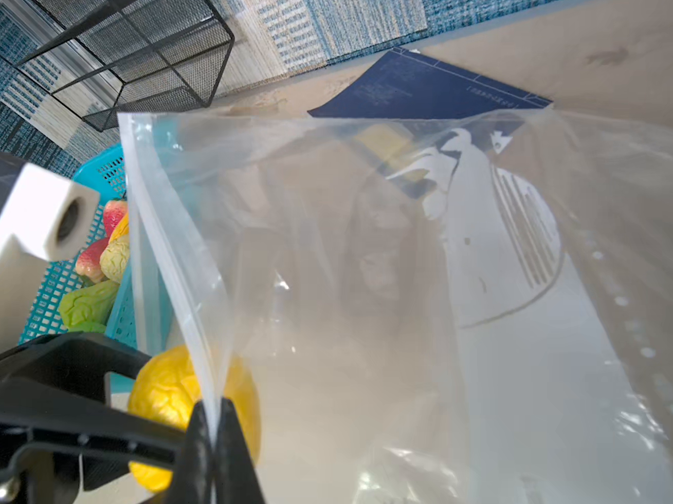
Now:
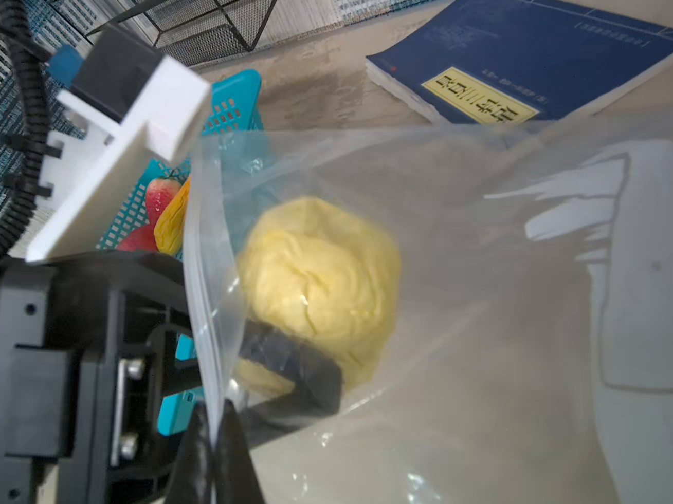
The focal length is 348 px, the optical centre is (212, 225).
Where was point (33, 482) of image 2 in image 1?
moved
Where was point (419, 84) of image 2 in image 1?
[352, 136]
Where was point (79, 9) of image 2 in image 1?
[44, 66]
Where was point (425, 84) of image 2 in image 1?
[357, 137]
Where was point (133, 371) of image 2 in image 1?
moved
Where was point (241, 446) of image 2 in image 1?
on the gripper
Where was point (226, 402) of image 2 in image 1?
moved
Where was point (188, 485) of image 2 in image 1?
on the gripper
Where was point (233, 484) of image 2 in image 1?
on the gripper
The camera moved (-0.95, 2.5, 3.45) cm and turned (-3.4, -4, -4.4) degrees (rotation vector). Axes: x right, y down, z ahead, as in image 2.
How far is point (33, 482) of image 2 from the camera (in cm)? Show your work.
Match in image 1: it moved, so can't triangulate
Depth ≈ 9.2 cm
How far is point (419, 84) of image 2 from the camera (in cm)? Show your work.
Match in image 1: (352, 136)
Lens distortion: small, but non-square pixels can throw off triangulation
Depth ≈ 32.6 cm
